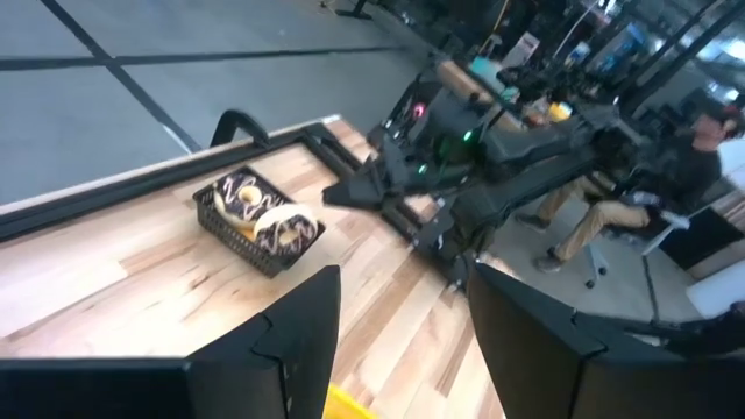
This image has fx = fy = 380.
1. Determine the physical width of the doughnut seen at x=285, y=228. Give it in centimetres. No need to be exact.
Approximately 9 centimetres.
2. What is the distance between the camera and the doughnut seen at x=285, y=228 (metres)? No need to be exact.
That's 0.50 metres.
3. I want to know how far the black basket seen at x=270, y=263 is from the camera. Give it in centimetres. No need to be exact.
Somewhere near 50 centimetres.
